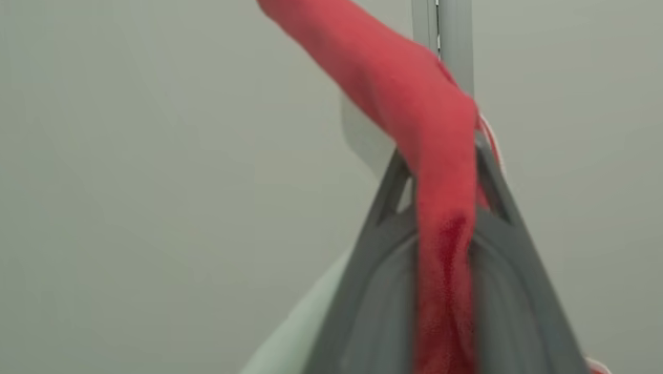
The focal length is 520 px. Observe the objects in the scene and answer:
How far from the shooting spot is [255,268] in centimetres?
54.4

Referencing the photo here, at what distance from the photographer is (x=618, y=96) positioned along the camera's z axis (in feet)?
1.75

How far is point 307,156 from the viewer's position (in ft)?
1.74

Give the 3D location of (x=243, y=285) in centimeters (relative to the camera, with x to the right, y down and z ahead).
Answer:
(-8.0, 9.3, 54.7)

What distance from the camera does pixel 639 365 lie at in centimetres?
62.8

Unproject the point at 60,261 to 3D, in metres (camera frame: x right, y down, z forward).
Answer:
(-0.229, 0.061, 0.518)

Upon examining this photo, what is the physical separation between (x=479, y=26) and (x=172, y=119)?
0.31 meters

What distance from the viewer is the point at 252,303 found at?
21.87 inches

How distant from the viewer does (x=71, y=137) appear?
494 mm

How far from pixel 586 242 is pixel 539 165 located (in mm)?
114

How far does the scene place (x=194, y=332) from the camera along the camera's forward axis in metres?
0.55

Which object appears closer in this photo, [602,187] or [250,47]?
[250,47]

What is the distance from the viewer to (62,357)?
0.54 meters

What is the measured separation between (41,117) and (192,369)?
27.0 centimetres

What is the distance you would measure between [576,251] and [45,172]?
1.766 feet

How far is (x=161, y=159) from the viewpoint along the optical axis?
1.661ft

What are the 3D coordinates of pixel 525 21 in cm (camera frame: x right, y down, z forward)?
(20.4, -17.6, 50.9)

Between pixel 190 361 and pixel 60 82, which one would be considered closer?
pixel 60 82

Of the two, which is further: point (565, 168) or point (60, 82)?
point (565, 168)

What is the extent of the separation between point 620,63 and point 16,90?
59.0cm

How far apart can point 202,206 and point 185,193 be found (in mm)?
19
